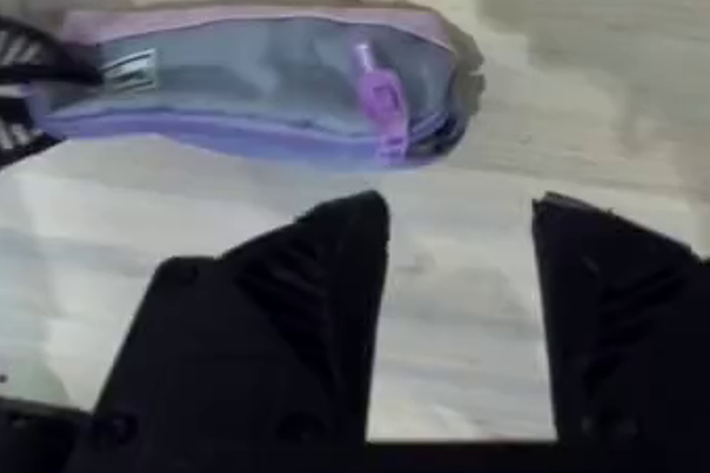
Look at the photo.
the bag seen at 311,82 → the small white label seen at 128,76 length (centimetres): 9
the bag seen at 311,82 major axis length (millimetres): 173
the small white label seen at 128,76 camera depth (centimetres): 37
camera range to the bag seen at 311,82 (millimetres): 351
